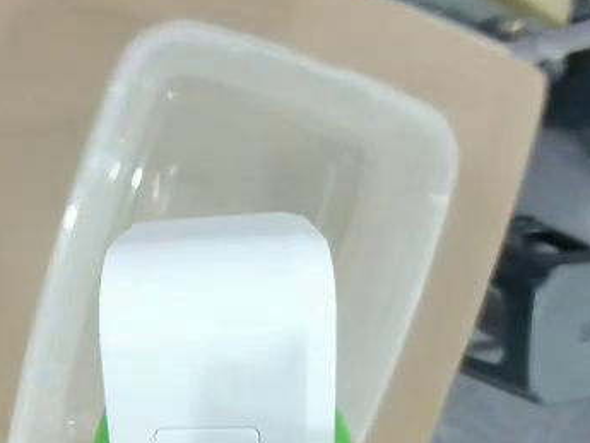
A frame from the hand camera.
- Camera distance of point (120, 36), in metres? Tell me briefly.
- In this image, the depth of point (120, 36) is roughly 0.425 metres.
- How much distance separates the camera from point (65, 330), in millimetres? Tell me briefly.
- From where the picture was taken, point (65, 330) is about 357 millimetres away.
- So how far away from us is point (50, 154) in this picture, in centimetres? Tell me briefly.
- Along the camera's viewing axis, point (50, 154) is 42.4 centimetres out.
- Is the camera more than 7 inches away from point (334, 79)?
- Yes.
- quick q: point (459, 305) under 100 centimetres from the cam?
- Yes.
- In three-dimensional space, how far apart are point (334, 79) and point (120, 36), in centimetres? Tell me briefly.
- Straight-line distance, point (334, 79) to point (120, 36): 17.2 centimetres.
